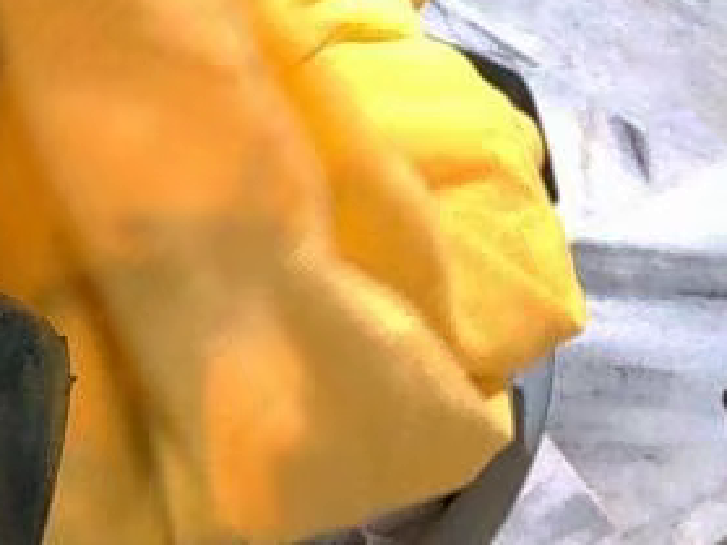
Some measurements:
### Next: pixel (415, 63) or pixel (712, 311), which is closer to the camera?
pixel (415, 63)

### Identify whichever of pixel (566, 71) and pixel (637, 538) lies farther from the camera.
pixel (566, 71)

### Pixel (405, 449) is how far from the camera, in centimeters? No need to be exact.
about 23 cm

